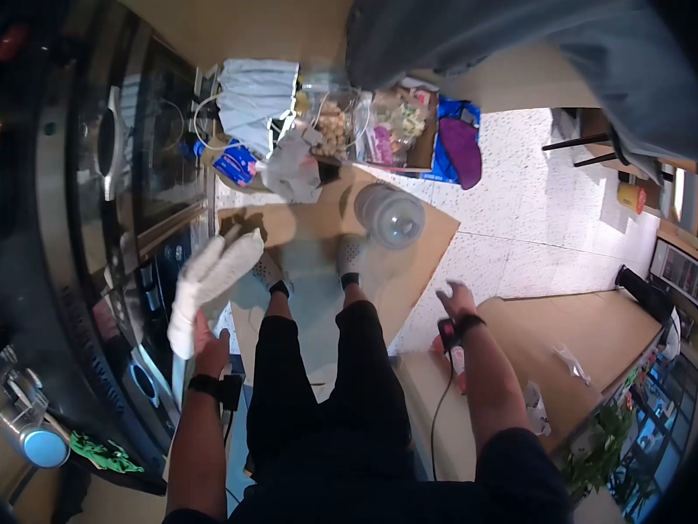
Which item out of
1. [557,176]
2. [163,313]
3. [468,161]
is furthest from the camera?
[557,176]

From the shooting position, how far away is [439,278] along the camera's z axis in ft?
4.163

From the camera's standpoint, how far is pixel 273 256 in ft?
3.627

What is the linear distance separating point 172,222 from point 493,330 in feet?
4.821

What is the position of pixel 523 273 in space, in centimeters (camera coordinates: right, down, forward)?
(106.1, 7.2, 137.4)

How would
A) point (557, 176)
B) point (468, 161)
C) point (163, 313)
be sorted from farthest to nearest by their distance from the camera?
1. point (557, 176)
2. point (468, 161)
3. point (163, 313)

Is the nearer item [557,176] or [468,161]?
[468,161]

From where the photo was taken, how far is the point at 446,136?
29.34 inches

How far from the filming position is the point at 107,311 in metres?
0.454

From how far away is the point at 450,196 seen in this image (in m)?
1.133

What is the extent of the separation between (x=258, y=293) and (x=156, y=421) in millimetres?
737

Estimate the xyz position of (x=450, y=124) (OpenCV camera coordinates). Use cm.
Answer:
(33.6, -43.9, 73.8)

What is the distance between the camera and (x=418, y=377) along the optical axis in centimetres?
127.2

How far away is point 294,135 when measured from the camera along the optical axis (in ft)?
2.352

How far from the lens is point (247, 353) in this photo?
4.013ft

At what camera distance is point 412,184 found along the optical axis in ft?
3.581

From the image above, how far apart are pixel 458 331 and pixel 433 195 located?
0.745 metres

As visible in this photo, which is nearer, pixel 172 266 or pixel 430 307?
pixel 172 266

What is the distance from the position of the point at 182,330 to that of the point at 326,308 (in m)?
0.767

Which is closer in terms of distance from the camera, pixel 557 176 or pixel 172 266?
pixel 172 266

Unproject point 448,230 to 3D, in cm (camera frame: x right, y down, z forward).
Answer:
(46.6, -14.5, 119.0)

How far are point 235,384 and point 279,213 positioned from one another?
0.739 meters

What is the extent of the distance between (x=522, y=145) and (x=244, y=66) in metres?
1.293
